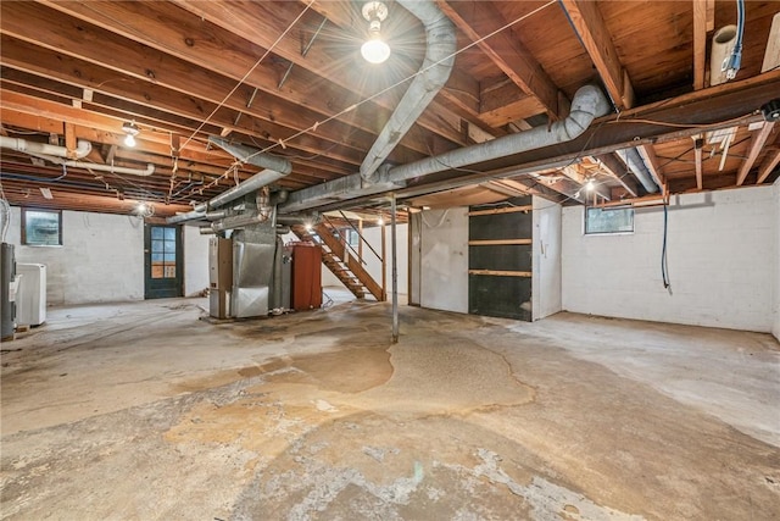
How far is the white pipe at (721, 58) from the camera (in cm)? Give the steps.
Endpoints: (725, 25), (715, 85)
Real size ≈ 29.3 cm
Size in pixels = √((725 − 715)² + (85 − 25)²) = 61 px
Focal length ≈ 310 px
Distance from the camera = focal length × real size / size in pixels = 310 × 29.3 / 61 = 148.9 cm
